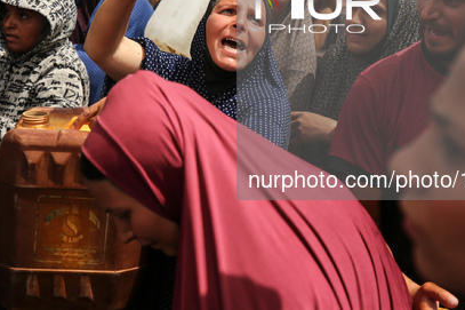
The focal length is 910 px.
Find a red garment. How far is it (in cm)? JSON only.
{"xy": [385, 109], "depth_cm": 227.2}
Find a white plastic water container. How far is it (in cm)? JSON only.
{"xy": [182, 10], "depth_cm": 311.2}
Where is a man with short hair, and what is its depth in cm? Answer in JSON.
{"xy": [423, 66], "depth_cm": 221.7}
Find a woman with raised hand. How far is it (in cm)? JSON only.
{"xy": [211, 50], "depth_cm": 265.9}
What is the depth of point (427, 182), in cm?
155.6
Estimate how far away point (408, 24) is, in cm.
231.7
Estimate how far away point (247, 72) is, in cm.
258.5
